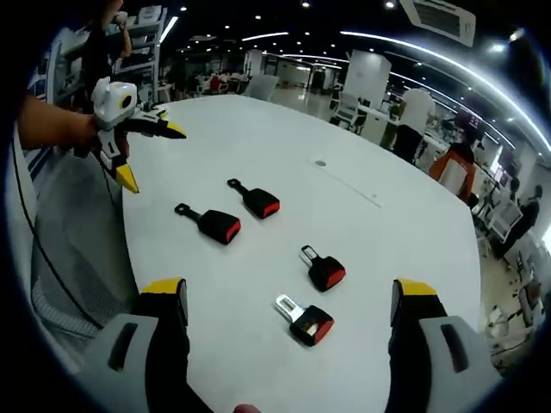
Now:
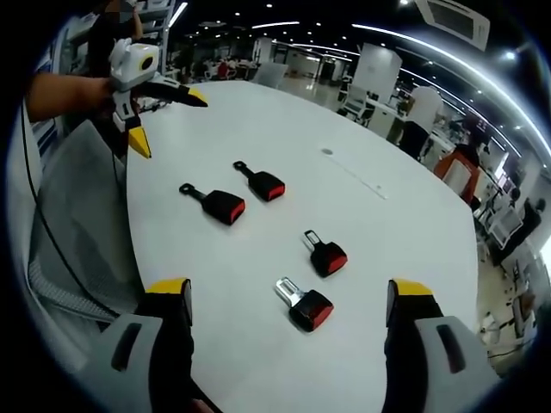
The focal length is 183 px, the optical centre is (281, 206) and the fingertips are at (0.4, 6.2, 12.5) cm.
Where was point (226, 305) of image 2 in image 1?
[226, 324]
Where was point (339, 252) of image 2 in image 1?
[337, 266]
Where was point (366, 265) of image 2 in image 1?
[365, 275]
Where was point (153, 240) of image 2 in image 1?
[150, 260]
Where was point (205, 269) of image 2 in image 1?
[204, 288]
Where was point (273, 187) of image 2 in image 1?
[268, 204]
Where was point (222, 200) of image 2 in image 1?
[217, 220]
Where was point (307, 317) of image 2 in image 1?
[308, 332]
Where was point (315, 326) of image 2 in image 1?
[316, 341]
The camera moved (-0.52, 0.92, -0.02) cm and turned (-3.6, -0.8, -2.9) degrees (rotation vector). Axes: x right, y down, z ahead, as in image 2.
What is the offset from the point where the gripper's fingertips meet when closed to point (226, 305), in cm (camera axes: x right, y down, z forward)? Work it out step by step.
In image 1: (226, 324)
Lens distortion: too large to triangulate
Depth: about 22.0 cm
Right of the camera: about -7.6 cm
Down from the camera: about 13.9 cm
Offset = (right, down, depth) - fingertips = (-7.6, 13.9, 22.0) - (0.4, 6.2, 12.5) = (-8.0, 7.7, 9.5) cm
If I closed now, would that point be between the fingertips? no
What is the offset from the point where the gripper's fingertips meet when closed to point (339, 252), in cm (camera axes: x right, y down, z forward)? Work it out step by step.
In image 1: (337, 266)
Lens distortion: small
Corrected for the turn = (337, 266) rotated by (3.6, 0.8, 2.9) degrees = (336, 256)
Disparity in y = 256 - 252 = 4 px, too small to triangulate
Depth: about 28.5 cm
Right of the camera: about 9.6 cm
Down from the camera: about 7.7 cm
Offset = (right, down, depth) - fingertips = (9.6, 7.7, 28.5) - (0.4, 6.2, 12.5) = (9.2, 1.5, 16.0) cm
If I closed now, would that point be between the fingertips? no
